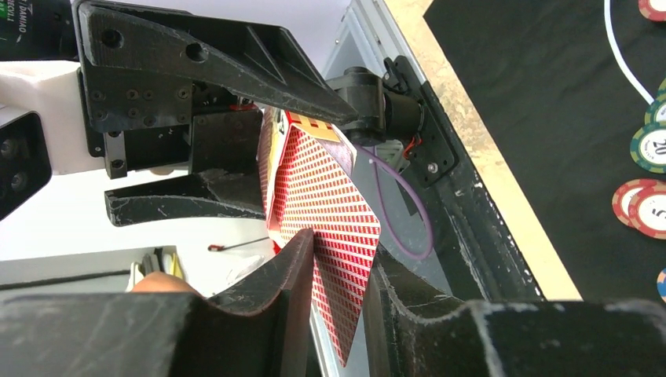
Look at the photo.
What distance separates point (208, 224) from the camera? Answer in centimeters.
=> Approx. 257.1 centimetres
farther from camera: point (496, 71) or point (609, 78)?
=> Point (496, 71)
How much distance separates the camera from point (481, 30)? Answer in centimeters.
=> Approx. 40.0 centimetres
